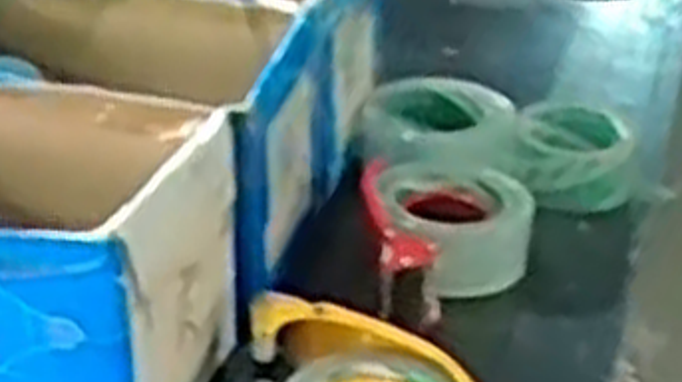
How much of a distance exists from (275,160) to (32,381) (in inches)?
11.22

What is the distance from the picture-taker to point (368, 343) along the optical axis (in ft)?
3.102

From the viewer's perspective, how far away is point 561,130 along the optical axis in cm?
127.5

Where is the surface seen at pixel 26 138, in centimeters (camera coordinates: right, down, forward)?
(-20.1, -3.4, 101.0)

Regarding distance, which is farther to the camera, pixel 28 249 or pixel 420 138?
pixel 420 138

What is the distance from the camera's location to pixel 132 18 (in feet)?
3.948

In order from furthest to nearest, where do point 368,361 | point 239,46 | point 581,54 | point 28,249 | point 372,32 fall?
point 581,54, point 372,32, point 239,46, point 368,361, point 28,249

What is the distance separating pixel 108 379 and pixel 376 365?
16.6cm

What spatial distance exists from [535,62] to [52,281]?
34.05 inches

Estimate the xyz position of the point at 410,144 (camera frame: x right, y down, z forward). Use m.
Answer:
(0.057, -0.038, 1.298)

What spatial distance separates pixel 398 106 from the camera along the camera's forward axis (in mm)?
1313

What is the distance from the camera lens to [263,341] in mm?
949

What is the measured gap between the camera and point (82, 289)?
2.699 feet

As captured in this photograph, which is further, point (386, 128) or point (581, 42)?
point (581, 42)

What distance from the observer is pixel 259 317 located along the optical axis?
949 millimetres

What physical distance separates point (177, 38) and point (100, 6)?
6.3cm

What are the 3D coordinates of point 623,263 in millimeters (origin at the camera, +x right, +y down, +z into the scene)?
(209, 54, 1173)

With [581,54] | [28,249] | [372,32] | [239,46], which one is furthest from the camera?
[581,54]

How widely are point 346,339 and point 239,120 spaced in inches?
6.07

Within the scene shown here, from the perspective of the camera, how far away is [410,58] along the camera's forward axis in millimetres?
1429

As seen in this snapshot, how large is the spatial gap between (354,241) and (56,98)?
1.233 ft

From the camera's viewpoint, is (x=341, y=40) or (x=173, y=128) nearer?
(x=173, y=128)

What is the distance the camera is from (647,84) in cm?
149.6
